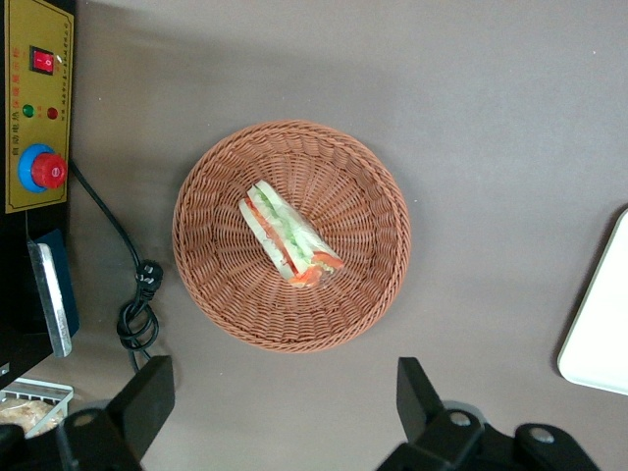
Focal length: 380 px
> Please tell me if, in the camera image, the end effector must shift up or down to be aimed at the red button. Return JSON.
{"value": "up"}
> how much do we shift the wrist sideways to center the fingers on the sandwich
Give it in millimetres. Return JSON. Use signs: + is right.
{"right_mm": -19}
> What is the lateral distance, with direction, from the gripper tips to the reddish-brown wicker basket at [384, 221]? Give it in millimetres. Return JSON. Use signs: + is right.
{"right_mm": 98}
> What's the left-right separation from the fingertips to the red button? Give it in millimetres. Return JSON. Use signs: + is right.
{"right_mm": -306}
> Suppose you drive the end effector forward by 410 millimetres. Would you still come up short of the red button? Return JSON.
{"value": false}
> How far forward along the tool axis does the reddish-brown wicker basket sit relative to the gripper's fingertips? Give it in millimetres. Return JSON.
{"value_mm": 320}
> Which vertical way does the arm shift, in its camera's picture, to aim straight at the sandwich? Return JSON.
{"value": "up"}
